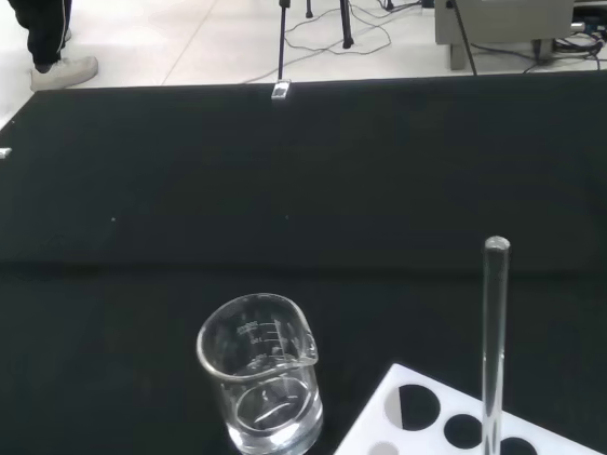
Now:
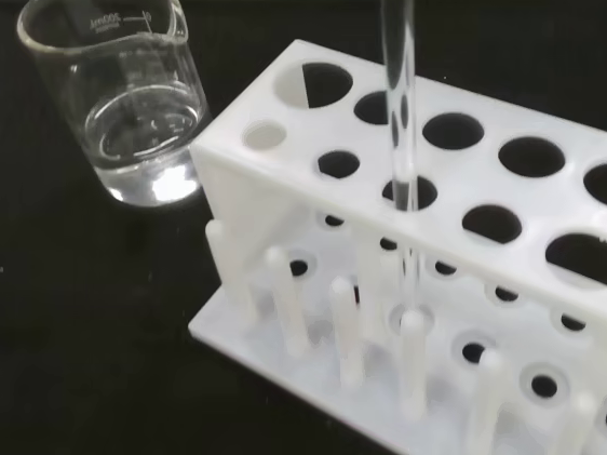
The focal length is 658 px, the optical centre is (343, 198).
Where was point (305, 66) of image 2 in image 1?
[401, 387]
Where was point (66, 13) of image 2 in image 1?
[224, 326]
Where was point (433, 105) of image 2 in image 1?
[500, 432]
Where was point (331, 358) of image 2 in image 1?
out of view
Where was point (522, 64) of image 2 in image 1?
[553, 337]
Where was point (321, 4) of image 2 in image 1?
[389, 270]
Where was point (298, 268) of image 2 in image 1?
out of view
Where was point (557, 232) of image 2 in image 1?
out of view
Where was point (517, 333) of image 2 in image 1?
out of view
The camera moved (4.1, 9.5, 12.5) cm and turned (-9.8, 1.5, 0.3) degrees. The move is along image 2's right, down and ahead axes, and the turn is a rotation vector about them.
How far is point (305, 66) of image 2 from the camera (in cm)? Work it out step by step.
Same point in image 1: (401, 387)
Lens distortion: small
With the camera's turn undone = (401, 387) rotated by (9.8, -1.5, -0.3) degrees = (383, 269)
Disparity in y = 269 - 66 = 203 px
Pixels from centre = 269 - 198 = 71 px
Depth = (focal length * move down - pixels from centre * move ahead) / disparity = (658 * 9.5 - 71 * 12.5) / 203 = (6251 - 887.5) / 203 = 5363.5 / 203 = 26.4 cm
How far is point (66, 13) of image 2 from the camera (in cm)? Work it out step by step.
Same point in image 1: (224, 326)
Lens distortion: small
With the camera's turn undone = (224, 326) rotated by (9.8, -1.5, -0.3) degrees = (209, 213)
Disparity in y = 213 - 13 = 200 px
Pixels from centre = 213 - 198 = 15 px
Depth = (focal length * move down - pixels from centre * move ahead) / disparity = (658 * 9.5 - 15 * 12.5) / 200 = (6251 - 187.5) / 200 = 6063.5 / 200 = 30.3 cm
